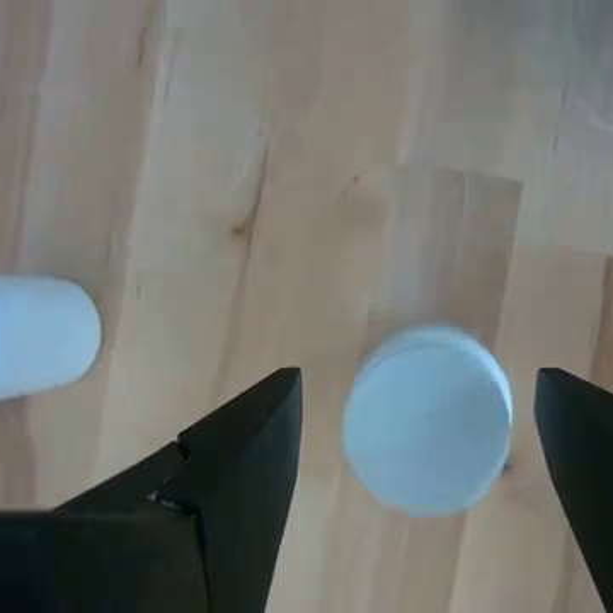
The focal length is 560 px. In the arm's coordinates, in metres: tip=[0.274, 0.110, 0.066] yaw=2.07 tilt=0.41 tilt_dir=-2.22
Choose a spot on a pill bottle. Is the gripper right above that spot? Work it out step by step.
Pill bottle: pixel (429, 419)
Going straight down, the gripper lands at: (436, 391)
Error right in the picture ≈ -0.001 m
Error up in the picture ≈ -0.006 m
Picture right, in the arm's axes = (cos(yaw), sin(yaw)) = (cos(2.07), sin(2.07)) = (-0.479, 0.878)
Picture up, in the arm's axes = (-sin(yaw), cos(yaw)) = (-0.878, -0.479)
Move = error right × picture right + error up × picture up = -0.001 × (-0.479, 0.878) + (-0.006) × (-0.878, -0.479) = (0.006, 0.002) m
New position = tip + move = (0.274, 0.110) + (0.006, 0.002) = (0.280, 0.112) m
Distance to move = √(0.006² + 0.002²) = 0.006 m
Lined up (within 0.02 m)? 0.006 < 0.02, so yes
